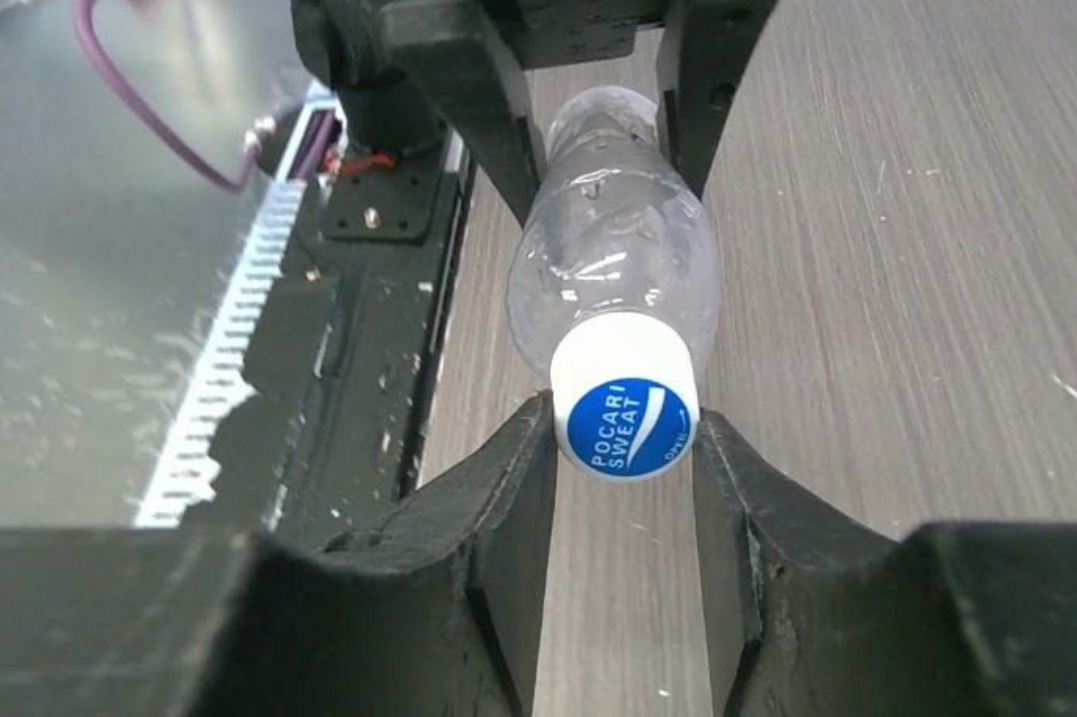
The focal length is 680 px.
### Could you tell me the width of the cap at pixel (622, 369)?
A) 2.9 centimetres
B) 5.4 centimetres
A)

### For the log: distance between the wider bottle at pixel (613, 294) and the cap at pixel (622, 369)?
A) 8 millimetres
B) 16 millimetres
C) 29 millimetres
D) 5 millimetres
C)

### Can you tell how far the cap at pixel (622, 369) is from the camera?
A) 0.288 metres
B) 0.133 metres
B)

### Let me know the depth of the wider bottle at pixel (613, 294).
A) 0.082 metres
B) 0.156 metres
B)

